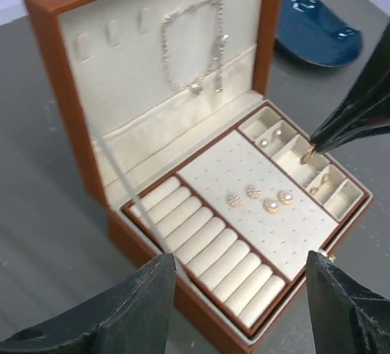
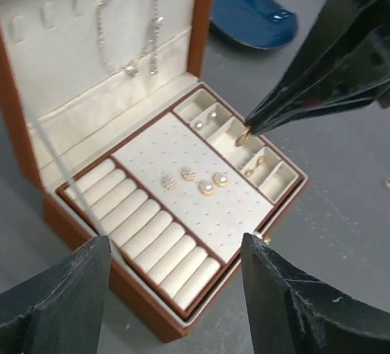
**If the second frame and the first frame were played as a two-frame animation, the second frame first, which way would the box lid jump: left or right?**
right

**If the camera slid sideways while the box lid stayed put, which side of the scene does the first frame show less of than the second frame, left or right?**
right

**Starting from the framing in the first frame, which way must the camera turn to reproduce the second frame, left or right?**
right

